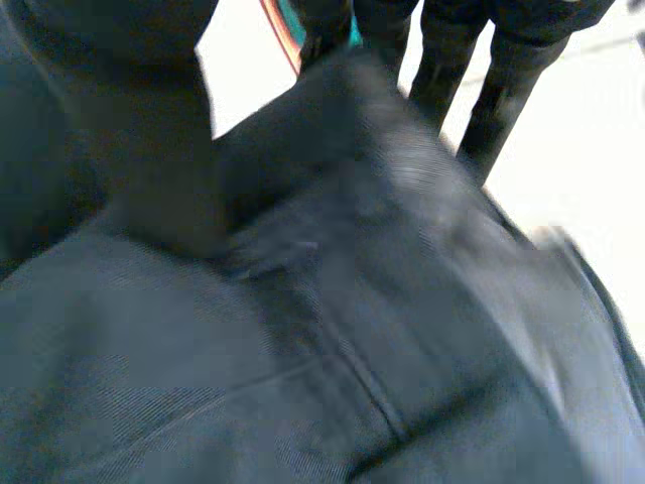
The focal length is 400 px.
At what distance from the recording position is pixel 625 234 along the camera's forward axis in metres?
0.606

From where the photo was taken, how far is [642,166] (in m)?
0.639

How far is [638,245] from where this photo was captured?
0.592 m

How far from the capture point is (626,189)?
63.4 centimetres

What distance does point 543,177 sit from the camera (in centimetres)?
69.9

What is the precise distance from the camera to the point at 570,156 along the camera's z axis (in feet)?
2.281

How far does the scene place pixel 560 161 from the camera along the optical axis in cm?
69.9
